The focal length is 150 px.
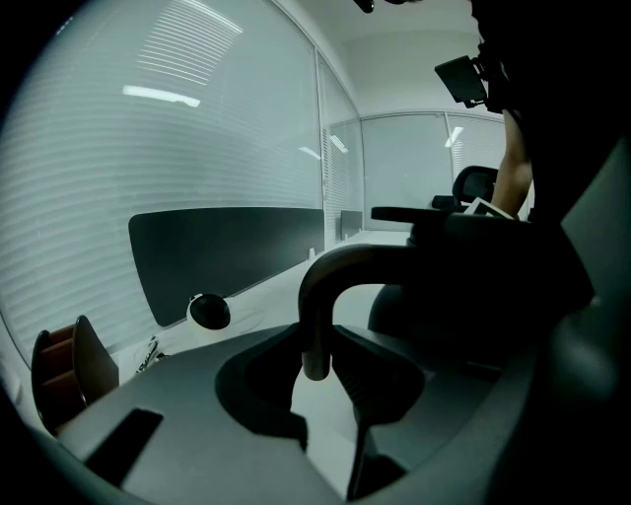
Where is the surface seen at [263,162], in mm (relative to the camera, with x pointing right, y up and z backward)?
(-191, 332, -479)

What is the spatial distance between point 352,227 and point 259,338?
1.40 metres

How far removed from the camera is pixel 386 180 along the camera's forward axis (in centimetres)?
169.5

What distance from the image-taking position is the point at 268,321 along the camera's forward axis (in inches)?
12.22

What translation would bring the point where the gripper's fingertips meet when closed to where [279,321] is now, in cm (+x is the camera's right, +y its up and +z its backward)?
(-8.9, -10.0, -20.1)

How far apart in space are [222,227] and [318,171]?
67.3 centimetres

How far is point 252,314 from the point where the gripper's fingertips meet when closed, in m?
0.29

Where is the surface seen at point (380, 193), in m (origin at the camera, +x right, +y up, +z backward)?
(0.835, 0.770, -1.774)

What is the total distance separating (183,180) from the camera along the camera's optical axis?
0.895ft

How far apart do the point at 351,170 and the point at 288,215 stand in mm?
1144

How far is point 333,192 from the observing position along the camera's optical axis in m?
1.00

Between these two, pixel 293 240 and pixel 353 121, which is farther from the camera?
pixel 353 121

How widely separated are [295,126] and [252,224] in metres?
0.55

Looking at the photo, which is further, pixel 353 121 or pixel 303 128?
pixel 353 121

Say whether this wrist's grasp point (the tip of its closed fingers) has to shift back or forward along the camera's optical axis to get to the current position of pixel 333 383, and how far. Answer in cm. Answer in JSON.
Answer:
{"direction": "forward", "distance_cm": 6.0}

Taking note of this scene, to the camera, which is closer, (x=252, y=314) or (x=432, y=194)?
(x=252, y=314)

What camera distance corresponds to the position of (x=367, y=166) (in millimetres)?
1745

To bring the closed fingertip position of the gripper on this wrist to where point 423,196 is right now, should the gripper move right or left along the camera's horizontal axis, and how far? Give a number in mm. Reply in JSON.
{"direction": "right", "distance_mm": 1325}

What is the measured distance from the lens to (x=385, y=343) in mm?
62

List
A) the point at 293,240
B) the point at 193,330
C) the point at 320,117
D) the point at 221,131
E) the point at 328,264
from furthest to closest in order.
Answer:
the point at 320,117 → the point at 293,240 → the point at 221,131 → the point at 193,330 → the point at 328,264

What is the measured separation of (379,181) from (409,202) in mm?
472

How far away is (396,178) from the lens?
163.5 cm

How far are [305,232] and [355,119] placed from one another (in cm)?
177.0

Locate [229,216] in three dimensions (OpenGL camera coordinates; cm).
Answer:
(-23.2, 9.8, -36.0)

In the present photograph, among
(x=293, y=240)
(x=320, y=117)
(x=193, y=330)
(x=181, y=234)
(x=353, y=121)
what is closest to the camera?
(x=193, y=330)

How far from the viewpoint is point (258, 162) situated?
1.510 feet

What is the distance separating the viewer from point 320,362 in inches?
3.69
